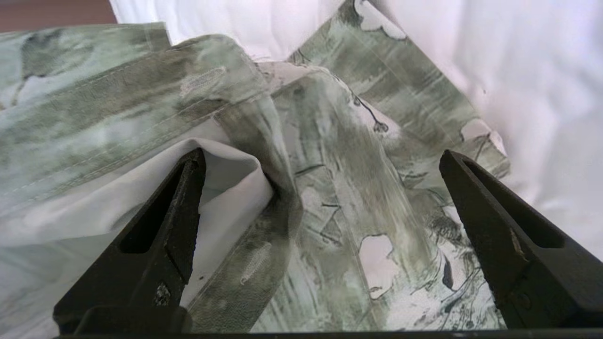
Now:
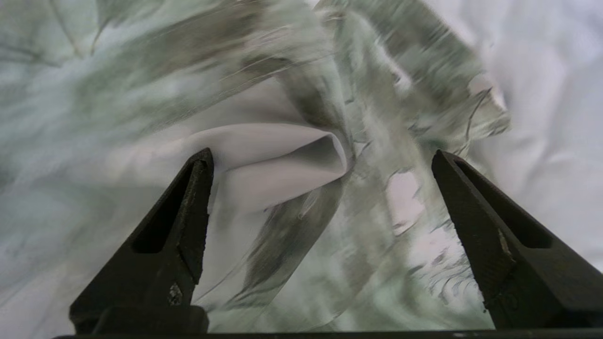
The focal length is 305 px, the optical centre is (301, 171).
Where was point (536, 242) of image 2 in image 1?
on the gripper
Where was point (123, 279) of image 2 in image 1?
on the gripper
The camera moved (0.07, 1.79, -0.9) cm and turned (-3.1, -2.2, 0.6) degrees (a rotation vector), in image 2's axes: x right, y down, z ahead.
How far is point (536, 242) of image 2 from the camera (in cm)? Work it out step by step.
Same point in image 1: it moves with the camera, so can't triangulate
Depth by eye ~ 7.9 cm
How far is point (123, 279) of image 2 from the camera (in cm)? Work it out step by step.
Same point in image 1: it moves with the camera, so can't triangulate
Depth by eye ~ 6.7 cm
